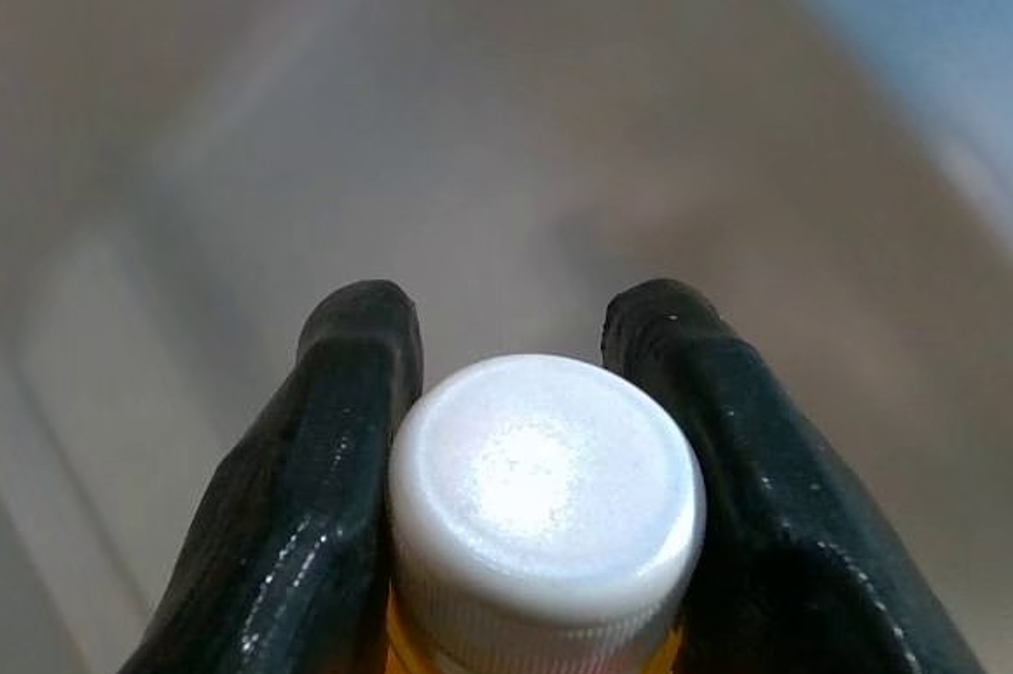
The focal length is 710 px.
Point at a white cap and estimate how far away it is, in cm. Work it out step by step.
Location: (545, 484)
Opposite edges: (393, 525), (702, 525)
Span in pixels = 702 - 393 = 309 px
True span: about 2.6 cm
Distance = focal length * true span / span in pixels = 710 * 2.6 / 309 = 6.0 cm
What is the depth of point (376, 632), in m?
0.063
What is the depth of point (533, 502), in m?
0.060
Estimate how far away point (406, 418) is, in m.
0.068
